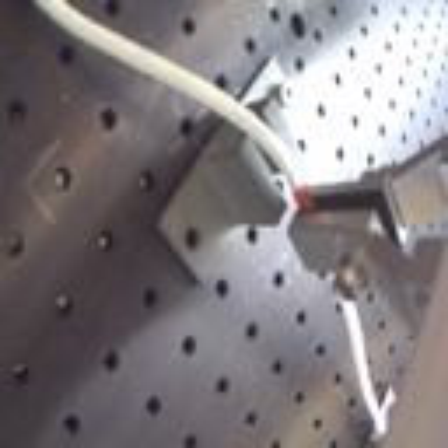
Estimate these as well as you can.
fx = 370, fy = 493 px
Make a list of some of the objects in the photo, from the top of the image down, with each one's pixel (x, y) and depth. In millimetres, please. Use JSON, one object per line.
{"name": "white cable", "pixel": [222, 103], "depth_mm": 124}
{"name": "gray metal bracket", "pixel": [232, 183], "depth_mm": 147}

